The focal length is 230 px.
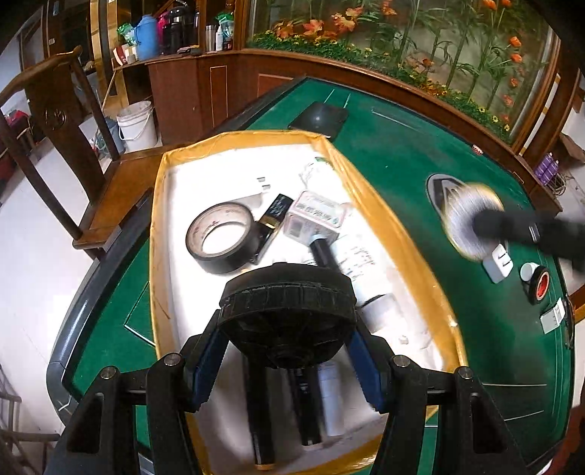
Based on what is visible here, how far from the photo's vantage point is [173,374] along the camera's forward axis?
0.205 feet

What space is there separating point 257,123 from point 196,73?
3.725 feet

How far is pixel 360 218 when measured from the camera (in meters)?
0.23

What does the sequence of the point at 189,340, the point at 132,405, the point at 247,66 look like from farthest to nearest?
1. the point at 247,66
2. the point at 189,340
3. the point at 132,405

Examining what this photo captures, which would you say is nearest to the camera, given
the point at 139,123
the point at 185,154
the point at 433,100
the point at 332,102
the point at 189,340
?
the point at 189,340

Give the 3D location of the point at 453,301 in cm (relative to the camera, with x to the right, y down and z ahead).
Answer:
(17.3, 6.5, 19.9)

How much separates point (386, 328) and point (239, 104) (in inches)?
60.62

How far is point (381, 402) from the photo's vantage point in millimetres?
60

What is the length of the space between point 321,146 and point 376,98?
0.46 meters

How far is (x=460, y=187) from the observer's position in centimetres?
33.8

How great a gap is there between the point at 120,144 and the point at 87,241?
1.46 m

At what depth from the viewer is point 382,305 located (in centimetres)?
15.4

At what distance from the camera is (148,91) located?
1.40 metres

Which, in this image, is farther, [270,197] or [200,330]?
[270,197]

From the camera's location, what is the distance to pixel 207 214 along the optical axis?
0.18m

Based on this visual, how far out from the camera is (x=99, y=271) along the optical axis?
6.22 inches

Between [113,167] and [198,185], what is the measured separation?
0.72m

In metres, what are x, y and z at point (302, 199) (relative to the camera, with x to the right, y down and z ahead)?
(0.009, -0.032, 0.194)

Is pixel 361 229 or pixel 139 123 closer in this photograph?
pixel 361 229

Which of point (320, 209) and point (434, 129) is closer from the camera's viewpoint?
point (320, 209)

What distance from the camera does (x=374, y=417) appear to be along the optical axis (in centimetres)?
12.3

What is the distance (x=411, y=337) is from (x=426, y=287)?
4.7 centimetres

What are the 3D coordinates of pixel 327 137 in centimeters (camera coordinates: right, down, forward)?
(5.3, -15.5, 33.1)
